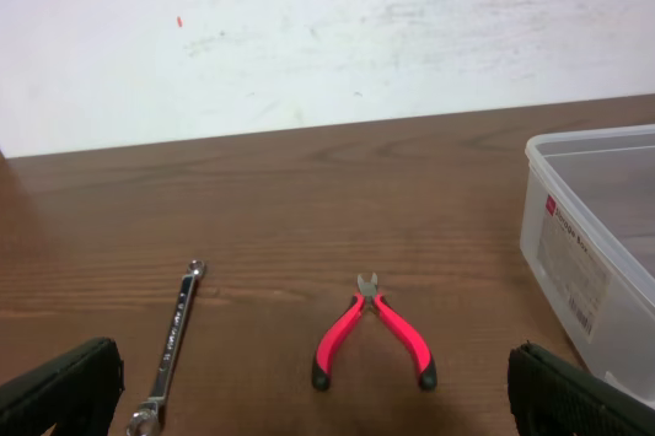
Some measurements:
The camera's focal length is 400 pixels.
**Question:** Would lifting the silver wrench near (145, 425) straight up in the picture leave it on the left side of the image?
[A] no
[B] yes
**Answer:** [B] yes

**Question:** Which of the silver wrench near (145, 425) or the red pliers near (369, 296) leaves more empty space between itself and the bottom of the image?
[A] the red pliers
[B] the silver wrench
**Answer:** [A] the red pliers

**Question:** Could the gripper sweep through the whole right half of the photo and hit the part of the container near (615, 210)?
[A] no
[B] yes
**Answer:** [B] yes

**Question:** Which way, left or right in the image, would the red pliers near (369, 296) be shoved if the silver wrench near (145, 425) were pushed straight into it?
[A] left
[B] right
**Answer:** [B] right

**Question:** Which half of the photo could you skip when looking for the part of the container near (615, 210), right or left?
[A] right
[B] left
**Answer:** [B] left

